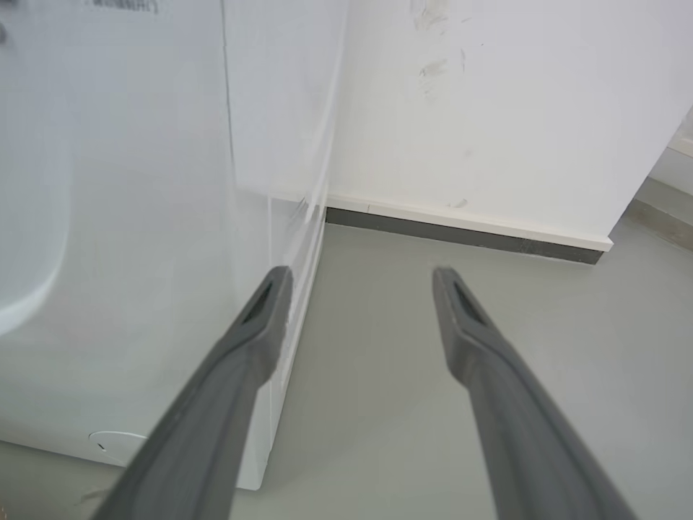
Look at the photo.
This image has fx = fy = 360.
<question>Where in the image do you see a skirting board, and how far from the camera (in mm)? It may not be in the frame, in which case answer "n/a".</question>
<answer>(x=466, y=235), 861 mm</answer>
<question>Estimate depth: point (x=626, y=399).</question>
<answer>580 mm.</answer>
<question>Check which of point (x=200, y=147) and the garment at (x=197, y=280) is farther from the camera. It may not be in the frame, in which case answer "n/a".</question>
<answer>n/a</answer>
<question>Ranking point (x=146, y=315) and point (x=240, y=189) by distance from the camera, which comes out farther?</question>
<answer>Point (x=146, y=315).</answer>
